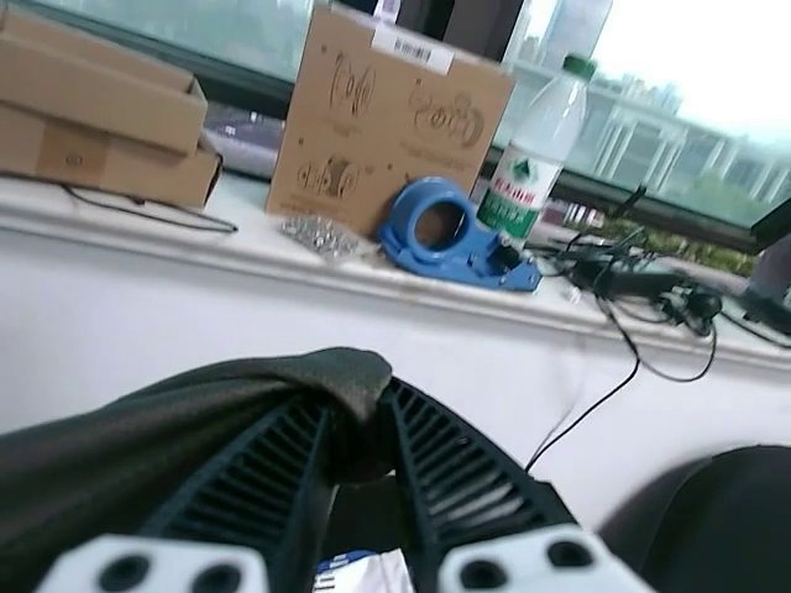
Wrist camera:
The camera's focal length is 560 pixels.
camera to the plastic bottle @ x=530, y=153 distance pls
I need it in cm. 58.3
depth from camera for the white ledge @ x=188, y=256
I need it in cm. 47.5
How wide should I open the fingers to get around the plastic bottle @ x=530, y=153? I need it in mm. 59
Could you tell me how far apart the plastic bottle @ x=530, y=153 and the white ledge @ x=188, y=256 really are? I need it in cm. 35.3
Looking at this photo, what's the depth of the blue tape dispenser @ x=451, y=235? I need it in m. 0.580
